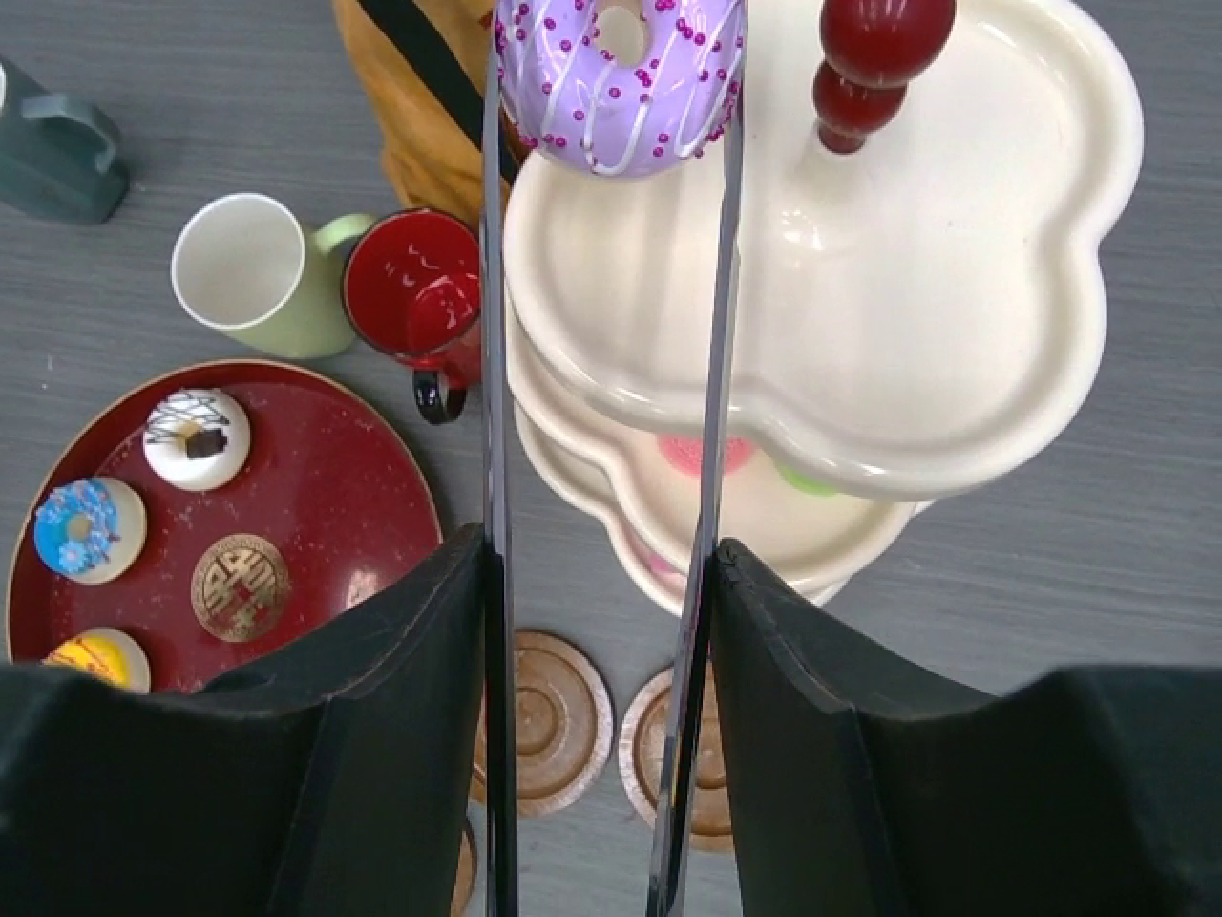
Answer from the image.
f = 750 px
If I'm looking into the lens and want the blue donut seen at (69, 554) moved next to the red mug seen at (413, 268), do I move it to my left or right? Left
After rotating the image a quarter turn to the right, would the red mug seen at (413, 268) sit below or above the white donut seen at (197, 434)? Below
Which side of the frame should the arm head for if it wants to avoid the white donut seen at (197, 434): right or left? Right
Is the claim 'the blue donut seen at (69, 554) is not on the left side of the photo' correct? No
